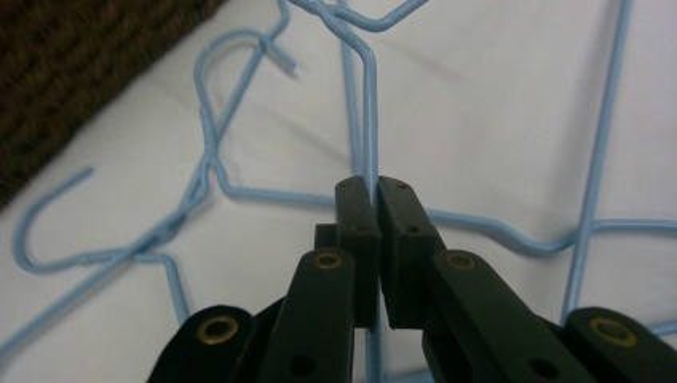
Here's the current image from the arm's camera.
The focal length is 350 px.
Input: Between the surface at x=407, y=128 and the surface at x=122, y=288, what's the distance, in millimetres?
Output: My estimate is 165 mm.
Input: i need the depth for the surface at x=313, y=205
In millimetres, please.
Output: Somewhere near 169 mm.
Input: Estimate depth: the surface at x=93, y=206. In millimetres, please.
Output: About 195 mm.
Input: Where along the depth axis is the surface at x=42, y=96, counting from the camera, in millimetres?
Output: Somewhere near 186 mm.
